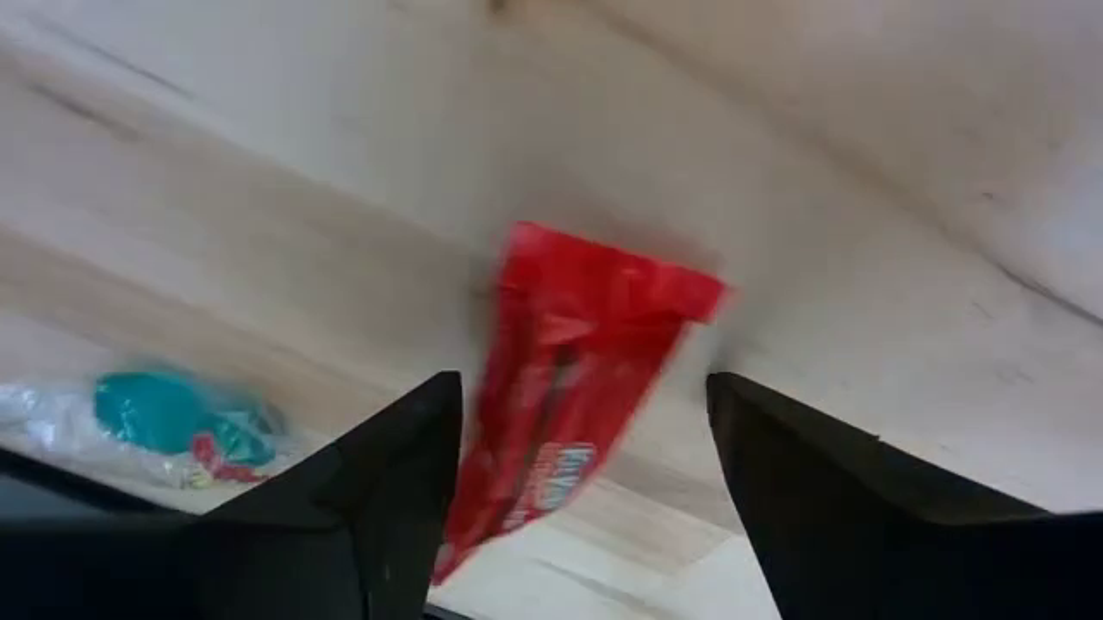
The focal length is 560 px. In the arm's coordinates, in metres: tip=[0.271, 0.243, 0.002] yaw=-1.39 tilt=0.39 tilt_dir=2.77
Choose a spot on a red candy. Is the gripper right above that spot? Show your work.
Red candy: at (569, 388)
Where the gripper would land: (602, 401)
Gap right in the picture ~ -0.006 m
Gap up in the picture ~ 0.006 m
Picture right, in the arm's axes = (cos(yaw), sin(yaw)) = (cos(-1.39), sin(-1.39)) = (0.180, -0.984)
Picture up, in the arm's axes = (-sin(yaw), cos(yaw)) = (0.984, 0.180)
Move = gap right * picture right + gap up * picture up = -0.006 * (0.180, -0.984) + 0.006 * (0.984, 0.180) = (0.005, 0.007) m
Goal = tip + move = (0.271, 0.243) + (0.005, 0.007) = (0.276, 0.250) m
Distance to move = sqrt(0.005**2 + 0.007**2) = 0.009 m
Lined up (within 0.02 m)? 0.009 < 0.02, so yes
